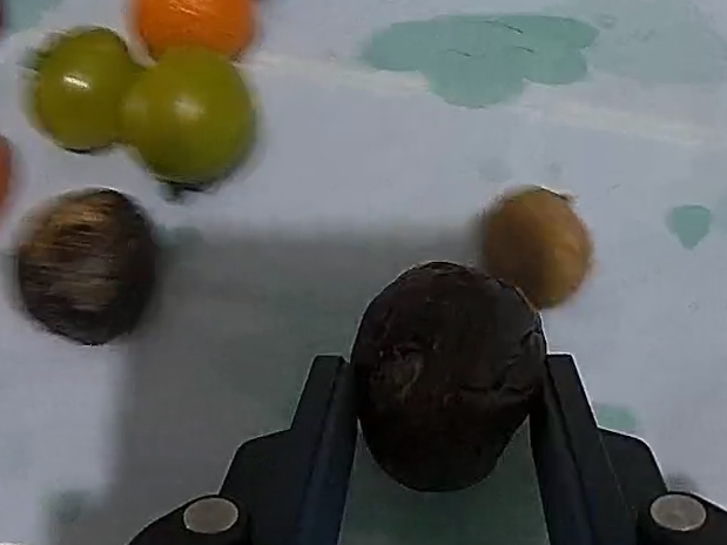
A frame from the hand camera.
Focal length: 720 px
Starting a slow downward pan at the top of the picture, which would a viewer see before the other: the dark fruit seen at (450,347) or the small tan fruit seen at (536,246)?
the small tan fruit

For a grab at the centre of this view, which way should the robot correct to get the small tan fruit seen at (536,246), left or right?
right

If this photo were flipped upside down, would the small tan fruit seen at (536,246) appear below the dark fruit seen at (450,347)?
yes

